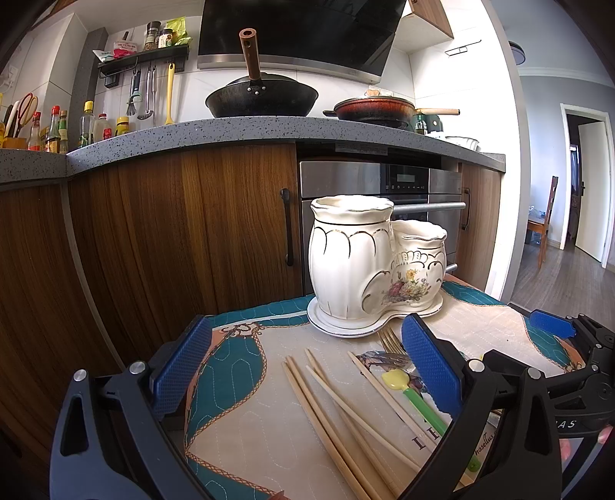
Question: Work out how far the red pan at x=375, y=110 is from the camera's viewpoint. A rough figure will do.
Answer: about 68 centimeters

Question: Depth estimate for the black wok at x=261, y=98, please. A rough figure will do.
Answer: about 52 centimeters

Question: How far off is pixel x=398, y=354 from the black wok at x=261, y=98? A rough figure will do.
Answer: about 63 centimeters

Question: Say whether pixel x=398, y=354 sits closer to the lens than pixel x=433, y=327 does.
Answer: yep

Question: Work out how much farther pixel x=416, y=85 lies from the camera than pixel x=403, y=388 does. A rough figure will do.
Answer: about 89 centimeters

